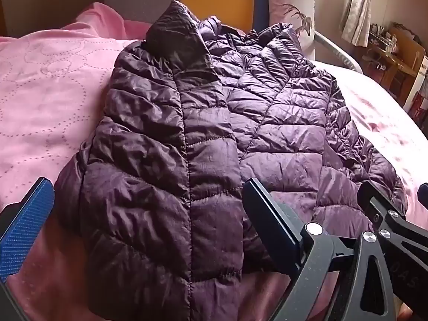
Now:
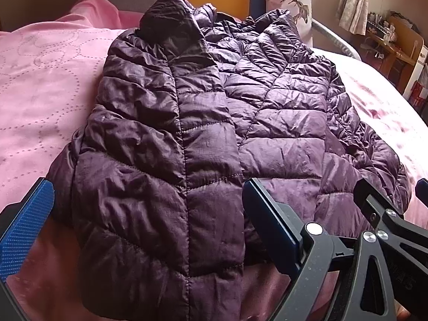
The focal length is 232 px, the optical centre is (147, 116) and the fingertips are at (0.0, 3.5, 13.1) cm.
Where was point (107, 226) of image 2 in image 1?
[114, 233]
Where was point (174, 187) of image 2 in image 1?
[178, 199]
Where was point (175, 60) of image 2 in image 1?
[180, 74]
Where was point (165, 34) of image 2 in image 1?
[171, 47]
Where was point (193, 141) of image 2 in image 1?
[197, 155]
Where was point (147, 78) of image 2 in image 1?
[154, 92]
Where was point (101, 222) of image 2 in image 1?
[109, 230]
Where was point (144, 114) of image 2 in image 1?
[151, 128]
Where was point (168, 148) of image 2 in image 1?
[173, 162]
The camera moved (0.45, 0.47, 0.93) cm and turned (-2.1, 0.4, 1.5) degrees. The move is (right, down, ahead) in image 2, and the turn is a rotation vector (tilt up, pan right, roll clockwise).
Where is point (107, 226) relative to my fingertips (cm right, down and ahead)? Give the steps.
In image 1: (114, 233)
Lens distortion: too large to triangulate
Depth ≈ 13.9 cm
Right of the camera ≈ -2.6 cm
Down from the camera ≈ 7.2 cm
Offset = (right, down, depth) - fingertips = (-2.6, 7.2, 13.9) - (0.0, 3.5, 13.1) = (-2.6, 3.7, 0.8) cm
Between the fingers? no
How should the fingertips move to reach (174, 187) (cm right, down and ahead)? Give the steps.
In image 1: (178, 199)
Lens distortion: small
With the camera's turn undone = (178, 199) rotated by (2.1, -0.4, -1.5) degrees = (178, 189)
Shift in x = 178 - 174 = 4 px, too small to triangulate
Depth ≈ 14.2 cm
Right of the camera ≈ 1.7 cm
Down from the camera ≈ 4.5 cm
Offset = (right, down, depth) - fingertips = (1.7, 4.5, 14.2) - (0.0, 3.5, 13.1) = (1.7, 1.0, 1.1) cm
Between the fingers? maybe
